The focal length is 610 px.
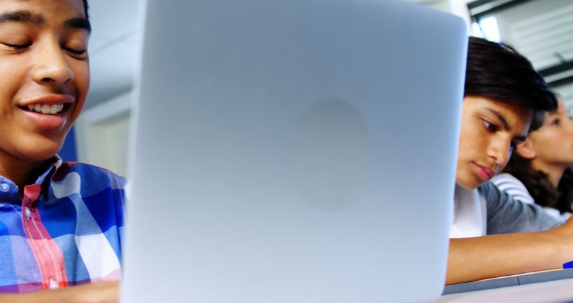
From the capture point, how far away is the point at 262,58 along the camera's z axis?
0.44m

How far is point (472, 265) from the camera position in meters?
0.94

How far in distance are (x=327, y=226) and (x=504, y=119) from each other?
1.12m

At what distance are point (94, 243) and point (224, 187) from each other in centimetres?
59

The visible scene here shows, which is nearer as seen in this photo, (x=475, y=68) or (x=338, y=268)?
(x=338, y=268)

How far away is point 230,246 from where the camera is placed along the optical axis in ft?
1.38

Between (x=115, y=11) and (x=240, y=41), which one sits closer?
(x=240, y=41)

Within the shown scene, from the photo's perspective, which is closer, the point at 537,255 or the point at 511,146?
the point at 537,255

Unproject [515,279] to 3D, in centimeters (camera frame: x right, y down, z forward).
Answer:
(30, 17, 80)

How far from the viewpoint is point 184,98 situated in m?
0.40

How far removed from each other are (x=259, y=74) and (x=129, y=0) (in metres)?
3.90

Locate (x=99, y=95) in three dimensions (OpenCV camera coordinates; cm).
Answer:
(-187, -56, 607)

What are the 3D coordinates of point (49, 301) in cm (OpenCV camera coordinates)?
(-17, 11, 44)

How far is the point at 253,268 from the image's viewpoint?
1.43ft

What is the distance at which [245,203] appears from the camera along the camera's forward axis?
0.43 metres

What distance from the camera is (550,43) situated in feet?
14.2

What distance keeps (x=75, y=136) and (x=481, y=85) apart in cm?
536

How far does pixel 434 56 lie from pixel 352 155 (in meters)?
0.15

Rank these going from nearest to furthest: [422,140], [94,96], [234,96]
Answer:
[234,96] < [422,140] < [94,96]

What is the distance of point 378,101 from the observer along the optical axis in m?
0.51

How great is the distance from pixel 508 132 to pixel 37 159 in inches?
42.5

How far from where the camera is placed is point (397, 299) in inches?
21.8

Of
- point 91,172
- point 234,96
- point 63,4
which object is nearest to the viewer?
point 234,96
